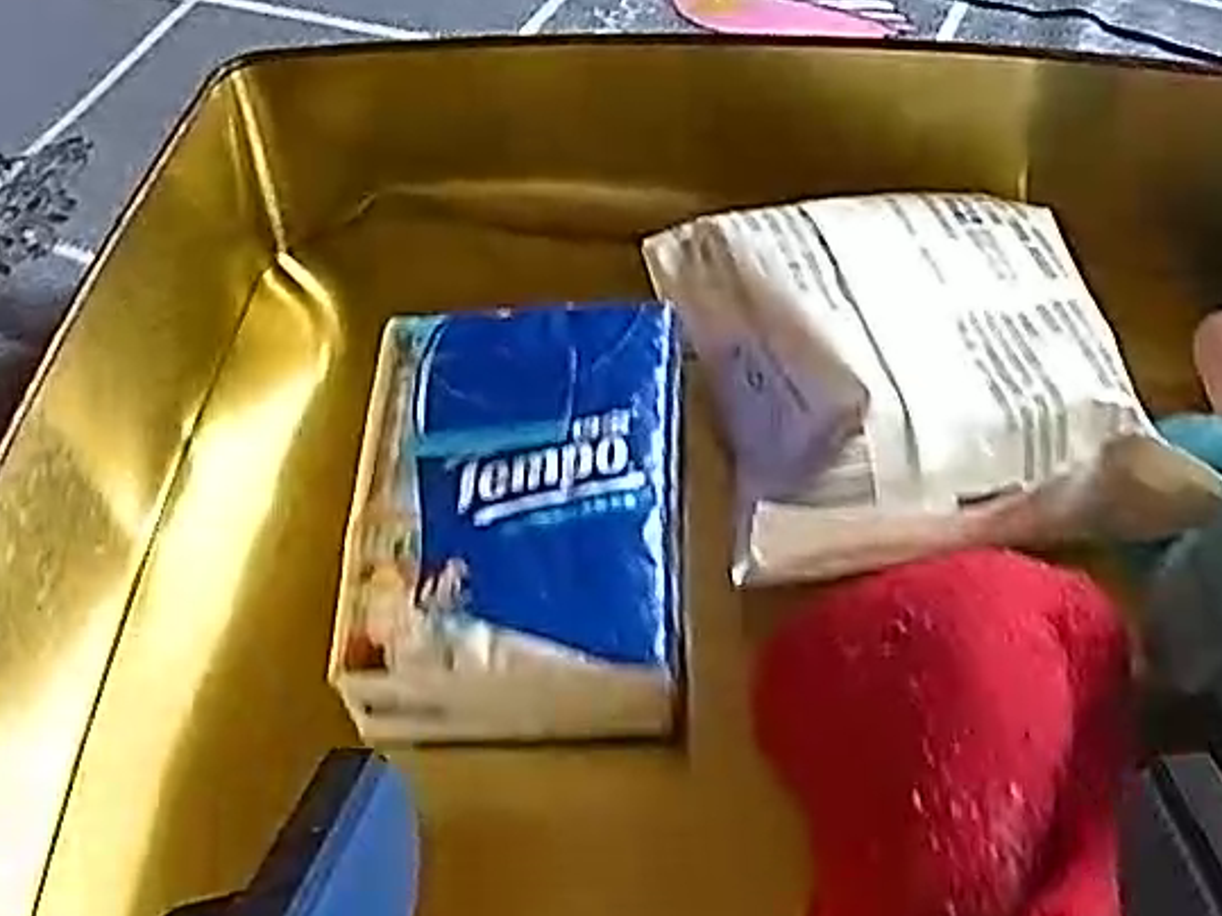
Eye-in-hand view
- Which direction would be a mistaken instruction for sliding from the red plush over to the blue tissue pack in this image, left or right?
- Right
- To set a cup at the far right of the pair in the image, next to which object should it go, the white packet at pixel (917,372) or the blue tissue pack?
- The white packet
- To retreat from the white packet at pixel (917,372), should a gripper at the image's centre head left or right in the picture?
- Left
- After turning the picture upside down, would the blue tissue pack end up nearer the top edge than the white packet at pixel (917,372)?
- Yes
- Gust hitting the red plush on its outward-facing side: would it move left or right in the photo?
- Left
